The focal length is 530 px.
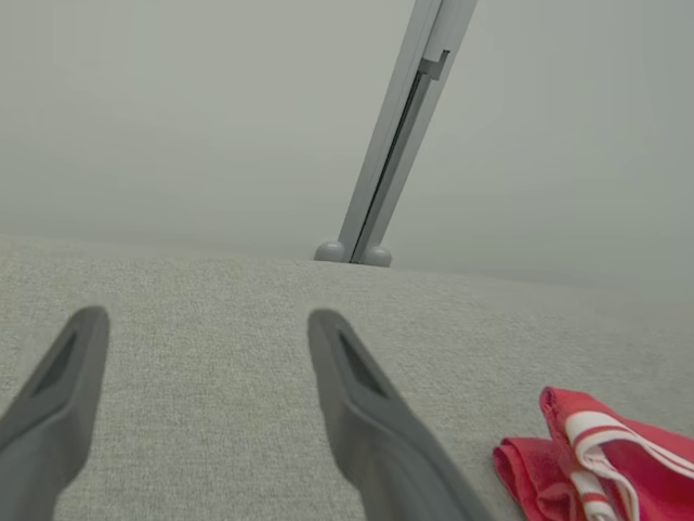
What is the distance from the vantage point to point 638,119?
0.789 m

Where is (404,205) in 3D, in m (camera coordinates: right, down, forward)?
(0.073, -0.074, 0.767)

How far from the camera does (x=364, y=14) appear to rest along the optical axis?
0.622 m

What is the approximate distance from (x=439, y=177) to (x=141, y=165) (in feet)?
1.279

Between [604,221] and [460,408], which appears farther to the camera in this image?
[604,221]

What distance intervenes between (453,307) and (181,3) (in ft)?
1.387

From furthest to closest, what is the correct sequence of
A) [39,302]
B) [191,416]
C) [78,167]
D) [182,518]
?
[78,167]
[39,302]
[191,416]
[182,518]

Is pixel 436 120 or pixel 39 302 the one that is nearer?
pixel 39 302

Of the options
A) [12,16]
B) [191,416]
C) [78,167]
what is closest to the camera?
[191,416]

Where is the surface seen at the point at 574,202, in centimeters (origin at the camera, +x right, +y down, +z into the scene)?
(30.8, -8.0, 83.4)

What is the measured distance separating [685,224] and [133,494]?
3.050 ft

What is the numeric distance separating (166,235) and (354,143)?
270 millimetres

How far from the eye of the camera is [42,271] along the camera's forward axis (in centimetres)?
31.2

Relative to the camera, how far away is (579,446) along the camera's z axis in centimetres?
23.5

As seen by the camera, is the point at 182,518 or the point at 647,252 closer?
the point at 182,518

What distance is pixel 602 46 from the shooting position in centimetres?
72.2

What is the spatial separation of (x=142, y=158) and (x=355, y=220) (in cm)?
29.9

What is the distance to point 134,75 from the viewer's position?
1.891ft

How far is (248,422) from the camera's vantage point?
0.245m

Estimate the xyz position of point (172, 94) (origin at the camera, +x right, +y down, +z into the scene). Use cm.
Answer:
(-20.0, -19.3, 59.8)

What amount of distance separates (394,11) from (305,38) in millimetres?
102

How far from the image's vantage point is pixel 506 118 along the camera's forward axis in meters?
0.738

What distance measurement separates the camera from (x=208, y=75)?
60.2 centimetres
